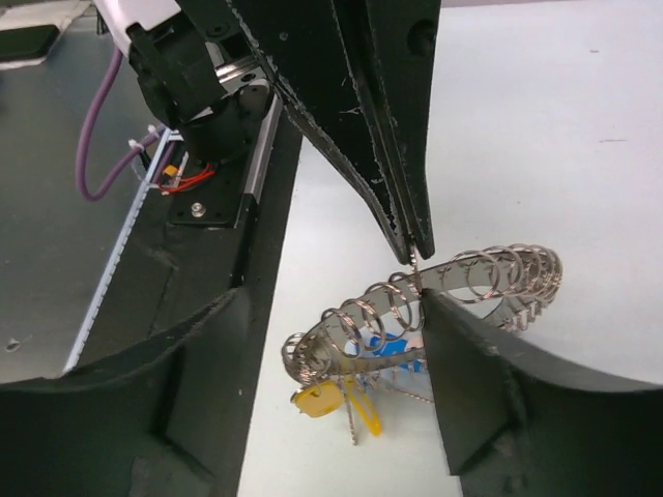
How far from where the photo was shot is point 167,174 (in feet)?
1.426

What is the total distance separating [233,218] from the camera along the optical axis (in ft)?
1.280

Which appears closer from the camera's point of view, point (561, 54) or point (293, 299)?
point (293, 299)

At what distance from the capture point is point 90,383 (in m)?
0.065

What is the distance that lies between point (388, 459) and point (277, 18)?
0.279m

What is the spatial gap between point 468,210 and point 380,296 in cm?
24.1

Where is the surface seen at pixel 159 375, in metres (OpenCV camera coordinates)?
(-0.033, 0.023, 0.075)

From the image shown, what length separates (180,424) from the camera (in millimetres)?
84

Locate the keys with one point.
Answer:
(388, 347)

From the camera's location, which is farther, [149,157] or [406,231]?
[149,157]

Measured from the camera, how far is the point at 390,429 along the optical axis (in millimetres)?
289

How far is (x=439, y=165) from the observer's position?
403 millimetres

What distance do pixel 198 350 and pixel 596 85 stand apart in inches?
19.80

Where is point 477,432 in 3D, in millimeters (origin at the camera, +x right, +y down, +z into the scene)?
(31, 40, 88)

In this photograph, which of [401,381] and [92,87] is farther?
[92,87]

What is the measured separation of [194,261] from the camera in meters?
0.376

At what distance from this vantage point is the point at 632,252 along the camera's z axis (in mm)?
334

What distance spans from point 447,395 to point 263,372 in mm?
235
